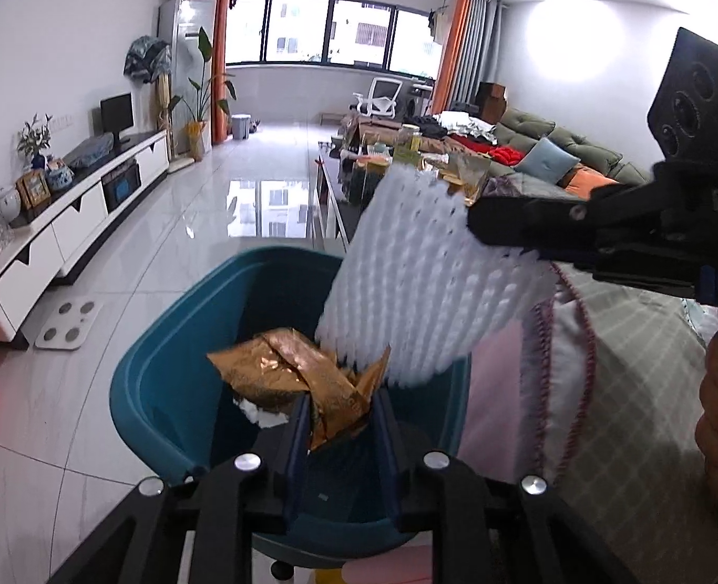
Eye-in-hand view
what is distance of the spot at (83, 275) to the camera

110.6 centimeters

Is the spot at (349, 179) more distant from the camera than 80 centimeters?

yes

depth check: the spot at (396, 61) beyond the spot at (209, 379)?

yes

